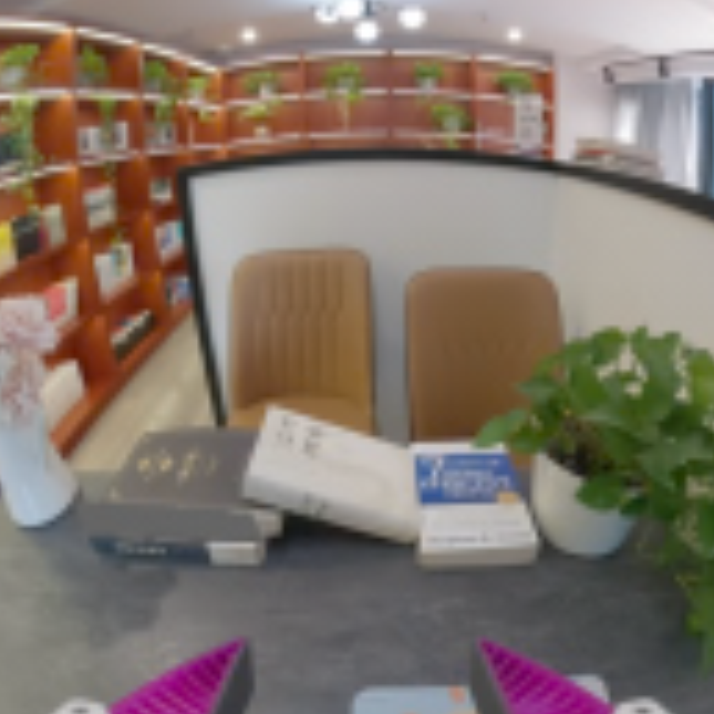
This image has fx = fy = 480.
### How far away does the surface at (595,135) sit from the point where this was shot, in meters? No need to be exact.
about 3.79 meters

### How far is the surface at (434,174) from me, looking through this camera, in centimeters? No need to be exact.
about 135 centimeters

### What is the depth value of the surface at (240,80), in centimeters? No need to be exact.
about 407 centimeters

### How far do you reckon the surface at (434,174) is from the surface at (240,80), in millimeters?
about 3770 millimeters

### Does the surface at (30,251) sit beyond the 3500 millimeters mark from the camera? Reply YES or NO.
NO

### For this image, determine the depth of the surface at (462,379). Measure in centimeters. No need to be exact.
about 112 centimeters

